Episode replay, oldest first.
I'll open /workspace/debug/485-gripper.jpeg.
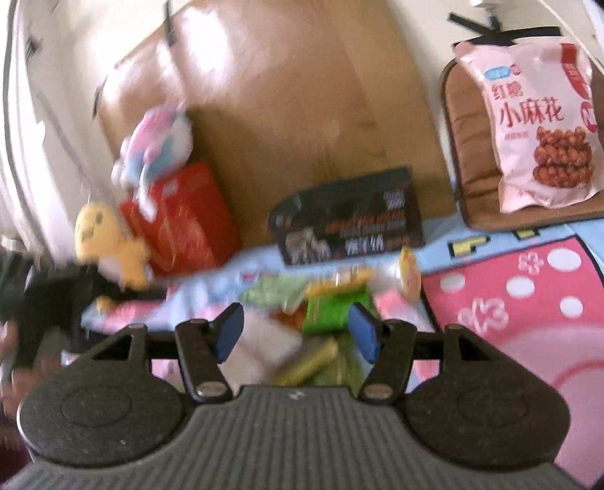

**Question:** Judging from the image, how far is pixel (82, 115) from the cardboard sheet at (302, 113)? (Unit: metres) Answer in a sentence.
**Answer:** I get 0.698 m.

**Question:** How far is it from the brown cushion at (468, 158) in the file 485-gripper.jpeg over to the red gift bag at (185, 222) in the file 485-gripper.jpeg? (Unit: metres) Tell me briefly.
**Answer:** Estimated: 0.479 m.

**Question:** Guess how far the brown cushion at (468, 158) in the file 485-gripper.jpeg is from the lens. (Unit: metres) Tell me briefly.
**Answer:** 0.352 m from the camera.

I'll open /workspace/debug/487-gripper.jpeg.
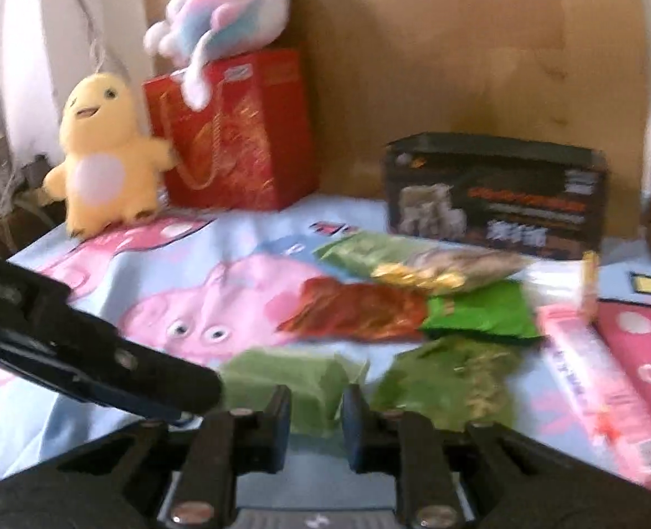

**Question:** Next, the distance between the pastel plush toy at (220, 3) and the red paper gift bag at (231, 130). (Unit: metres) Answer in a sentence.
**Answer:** My estimate is 0.154 m.

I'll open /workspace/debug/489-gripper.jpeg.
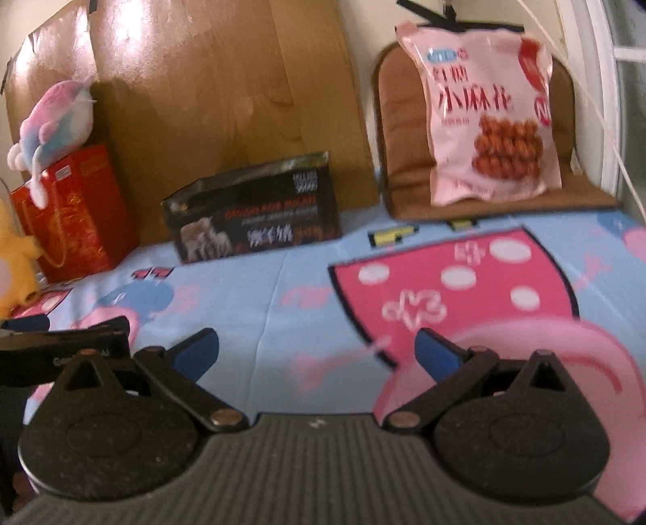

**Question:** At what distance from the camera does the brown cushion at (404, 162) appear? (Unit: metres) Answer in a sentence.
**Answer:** I'd estimate 0.395 m.

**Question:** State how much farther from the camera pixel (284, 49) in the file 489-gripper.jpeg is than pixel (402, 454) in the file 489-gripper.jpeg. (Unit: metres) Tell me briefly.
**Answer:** Around 0.281 m, I think.

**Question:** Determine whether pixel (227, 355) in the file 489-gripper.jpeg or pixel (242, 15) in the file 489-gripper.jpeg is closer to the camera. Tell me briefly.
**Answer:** Closer: pixel (227, 355) in the file 489-gripper.jpeg

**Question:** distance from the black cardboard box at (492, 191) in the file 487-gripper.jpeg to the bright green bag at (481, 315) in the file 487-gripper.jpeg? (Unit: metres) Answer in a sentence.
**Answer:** The distance is about 0.144 m.

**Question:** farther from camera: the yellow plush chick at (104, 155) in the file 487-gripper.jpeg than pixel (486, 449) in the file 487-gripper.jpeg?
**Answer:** Yes.

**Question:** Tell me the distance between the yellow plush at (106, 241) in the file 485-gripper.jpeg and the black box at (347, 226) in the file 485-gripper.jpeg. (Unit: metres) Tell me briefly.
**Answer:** Looks like 0.439 m.

